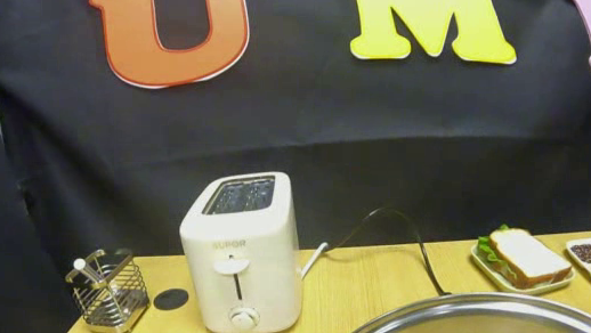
How far is pixel (493, 100) from me, looking through this camera?
1: 1.02 m 2: 0.63 m
-> 2: 0.63 m
From the viewpoint of this shot, is pixel (458, 254) under 1 m away?
1: No 2: Yes
-> 2: Yes
What's the camera depth reading for pixel (432, 226)?
1: 0.67 m 2: 0.32 m 3: 1.39 m
-> 1: 0.67 m
Please tell me the depth of pixel (436, 244) as seen from the camera.
1: 0.59 m 2: 0.32 m
-> 1: 0.59 m
So how far away from us is pixel (64, 13) in this picture?
1: 0.21 m 2: 0.57 m 3: 0.35 m
-> 2: 0.57 m
How far away does pixel (488, 147) sit from the point where this was shot?
1: 0.64 m 2: 0.30 m
-> 1: 0.64 m
